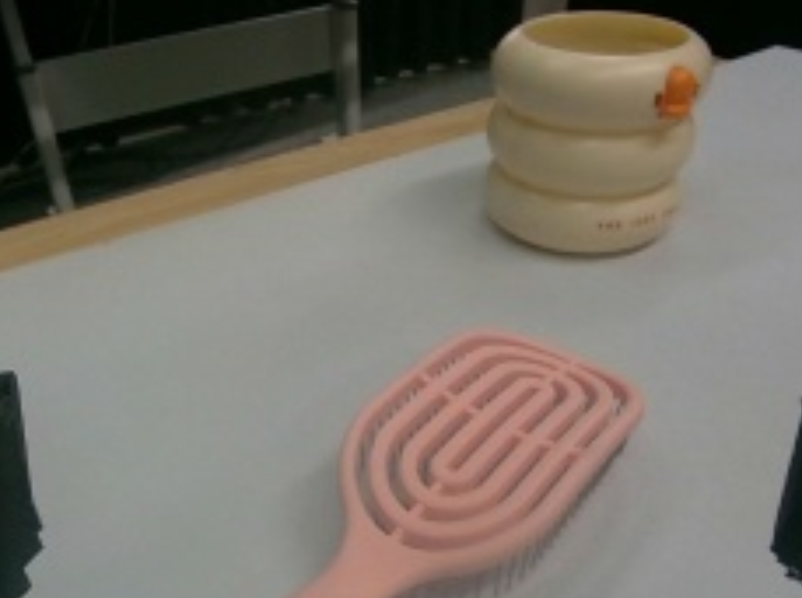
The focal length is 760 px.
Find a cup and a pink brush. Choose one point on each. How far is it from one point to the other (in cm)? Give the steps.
Cup: at (597, 71), depth ~ 33.5 cm
Pink brush: at (485, 438), depth ~ 24.8 cm
Offset in the image plane ~ 16.9 cm
Depth offset = 33.5 - 24.8 = 8.7 cm
Distance = sqrt(offset in the image plane**2 + depth offset**2) = sqrt(16.9**2 + 8.7**2) = 19.0 cm
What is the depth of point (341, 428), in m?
0.298
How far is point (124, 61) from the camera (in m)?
1.630
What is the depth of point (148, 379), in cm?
32.9
